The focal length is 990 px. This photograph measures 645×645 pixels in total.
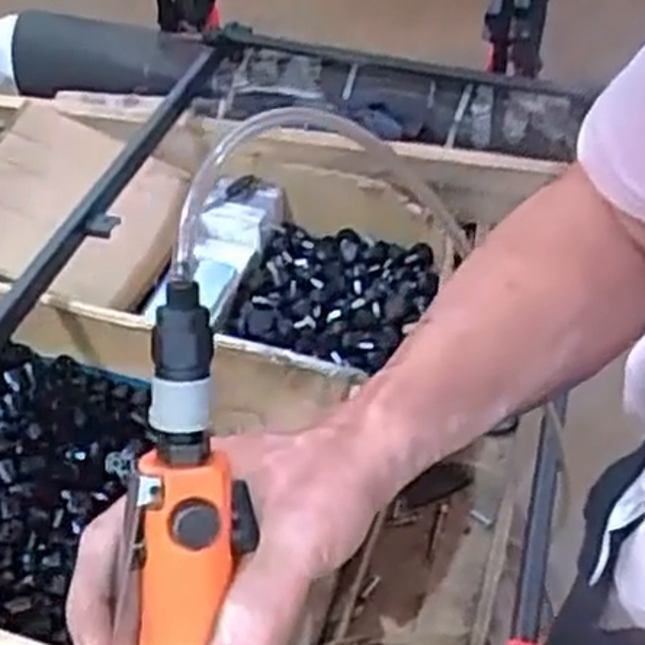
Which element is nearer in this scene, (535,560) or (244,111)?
(535,560)

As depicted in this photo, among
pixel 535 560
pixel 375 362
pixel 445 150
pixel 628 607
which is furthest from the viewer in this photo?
pixel 445 150

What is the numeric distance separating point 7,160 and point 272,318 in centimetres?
39.4

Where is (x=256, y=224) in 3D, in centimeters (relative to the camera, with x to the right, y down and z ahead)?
(-7.9, -11.7, 117.7)

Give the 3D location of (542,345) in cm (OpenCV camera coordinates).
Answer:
(11.3, 1.1, 51.4)

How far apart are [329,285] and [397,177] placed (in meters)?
0.166

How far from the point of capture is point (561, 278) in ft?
1.690

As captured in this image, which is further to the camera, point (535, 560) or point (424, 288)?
point (424, 288)

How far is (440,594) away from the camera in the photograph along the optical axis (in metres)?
0.978

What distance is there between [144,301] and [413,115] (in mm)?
399

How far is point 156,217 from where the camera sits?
3.792ft

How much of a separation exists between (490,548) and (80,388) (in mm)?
440

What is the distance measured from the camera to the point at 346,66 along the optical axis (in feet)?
4.122

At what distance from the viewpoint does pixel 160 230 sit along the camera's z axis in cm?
115.2

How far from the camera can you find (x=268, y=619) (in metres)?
0.391

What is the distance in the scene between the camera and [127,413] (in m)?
0.965

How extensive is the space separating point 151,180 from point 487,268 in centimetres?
70.3

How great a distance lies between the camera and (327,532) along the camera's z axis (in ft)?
1.343

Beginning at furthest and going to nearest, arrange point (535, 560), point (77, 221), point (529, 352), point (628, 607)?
point (77, 221) > point (535, 560) > point (529, 352) > point (628, 607)

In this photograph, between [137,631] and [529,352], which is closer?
[137,631]

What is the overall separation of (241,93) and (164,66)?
0.128 meters

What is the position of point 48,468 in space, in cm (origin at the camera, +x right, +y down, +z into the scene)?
(-25.6, 13.6, 92.0)

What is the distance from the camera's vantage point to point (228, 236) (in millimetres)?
1166
